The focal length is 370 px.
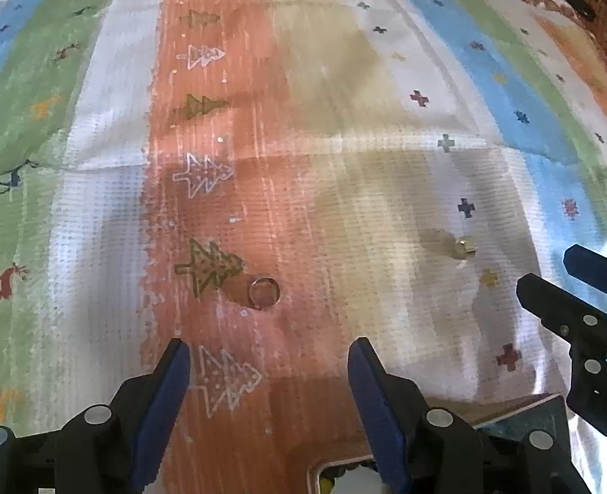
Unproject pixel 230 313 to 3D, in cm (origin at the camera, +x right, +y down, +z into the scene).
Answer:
(-4.1, 3.8, 20.3)

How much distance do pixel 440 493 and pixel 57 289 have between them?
0.725ft

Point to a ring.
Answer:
(264, 292)

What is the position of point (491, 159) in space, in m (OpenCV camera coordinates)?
(0.163, -0.075, 0.278)

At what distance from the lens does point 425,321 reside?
223 millimetres

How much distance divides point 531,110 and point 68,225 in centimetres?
47.2

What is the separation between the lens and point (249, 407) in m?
0.182

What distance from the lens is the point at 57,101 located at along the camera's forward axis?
243 mm

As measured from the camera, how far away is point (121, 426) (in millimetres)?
71

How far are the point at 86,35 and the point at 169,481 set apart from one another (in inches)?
15.80

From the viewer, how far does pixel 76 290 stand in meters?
0.188

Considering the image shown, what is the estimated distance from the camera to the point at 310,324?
212 millimetres

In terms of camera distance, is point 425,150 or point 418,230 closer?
point 418,230

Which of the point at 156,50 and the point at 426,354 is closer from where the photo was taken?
the point at 426,354

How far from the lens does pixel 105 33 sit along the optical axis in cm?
28.6

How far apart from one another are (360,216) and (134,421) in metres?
0.199

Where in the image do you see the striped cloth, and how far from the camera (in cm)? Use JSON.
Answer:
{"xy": [25, 162], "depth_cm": 21.2}

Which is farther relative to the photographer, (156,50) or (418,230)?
(156,50)

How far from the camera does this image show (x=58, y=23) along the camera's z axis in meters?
0.291
